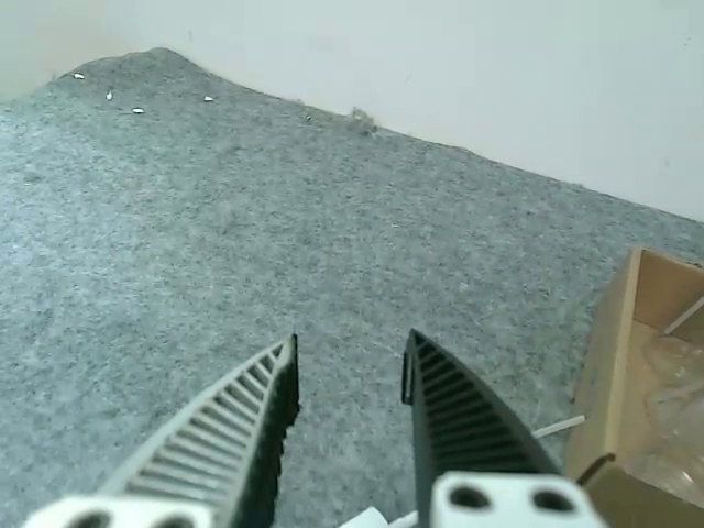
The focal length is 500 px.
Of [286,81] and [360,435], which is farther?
[286,81]

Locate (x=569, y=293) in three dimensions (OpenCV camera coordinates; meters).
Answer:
(0.134, 0.015, 0.304)

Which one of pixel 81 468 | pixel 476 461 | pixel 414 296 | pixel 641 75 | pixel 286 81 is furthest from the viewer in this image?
pixel 286 81

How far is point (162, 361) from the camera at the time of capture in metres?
0.247

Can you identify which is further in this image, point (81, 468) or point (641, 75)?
point (641, 75)

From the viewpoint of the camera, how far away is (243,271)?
0.955 ft

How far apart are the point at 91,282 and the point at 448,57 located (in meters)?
0.350

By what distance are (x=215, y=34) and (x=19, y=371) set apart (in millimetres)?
411

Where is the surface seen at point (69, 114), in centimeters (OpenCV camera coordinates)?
(-21.6, -11.8, 38.5)

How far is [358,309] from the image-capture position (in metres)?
0.279

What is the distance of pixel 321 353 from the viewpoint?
257mm

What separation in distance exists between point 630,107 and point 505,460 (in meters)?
0.421

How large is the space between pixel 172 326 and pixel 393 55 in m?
0.340

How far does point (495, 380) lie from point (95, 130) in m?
0.333

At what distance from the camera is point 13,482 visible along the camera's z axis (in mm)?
203

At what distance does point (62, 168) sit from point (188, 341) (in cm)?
17.6

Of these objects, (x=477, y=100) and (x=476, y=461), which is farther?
(x=477, y=100)

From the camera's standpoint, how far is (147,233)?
305 mm

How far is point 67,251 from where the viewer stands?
0.290 metres

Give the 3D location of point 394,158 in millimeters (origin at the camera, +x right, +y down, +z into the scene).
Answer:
(34, -84, 382)

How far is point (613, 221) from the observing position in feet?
1.165

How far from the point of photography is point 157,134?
377mm

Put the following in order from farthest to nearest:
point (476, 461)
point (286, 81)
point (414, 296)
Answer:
point (286, 81) → point (414, 296) → point (476, 461)
